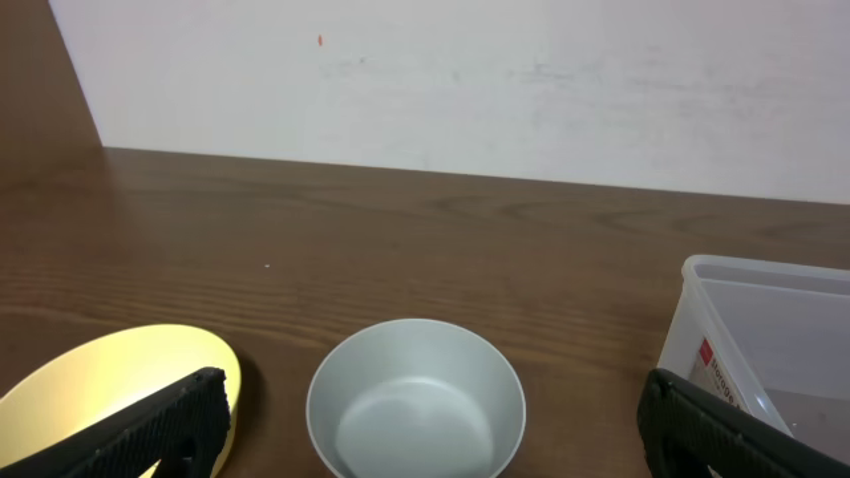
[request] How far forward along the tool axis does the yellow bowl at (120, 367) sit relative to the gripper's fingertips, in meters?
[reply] 0.134 meters.
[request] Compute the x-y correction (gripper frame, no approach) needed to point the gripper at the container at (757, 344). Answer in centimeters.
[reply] 22.8 centimeters to the right and 12.3 centimeters down.
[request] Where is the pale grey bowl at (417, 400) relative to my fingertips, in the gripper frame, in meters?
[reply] 0.006 meters to the left, 0.150 meters down and 0.140 meters forward.
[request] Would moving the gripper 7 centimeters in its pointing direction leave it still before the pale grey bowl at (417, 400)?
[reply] Yes.
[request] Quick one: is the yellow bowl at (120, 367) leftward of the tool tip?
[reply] Yes.
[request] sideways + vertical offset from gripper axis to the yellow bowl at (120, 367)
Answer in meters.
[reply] 0.193 meters to the left and 0.118 meters down.
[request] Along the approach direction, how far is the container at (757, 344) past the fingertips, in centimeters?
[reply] 16.3 centimeters.
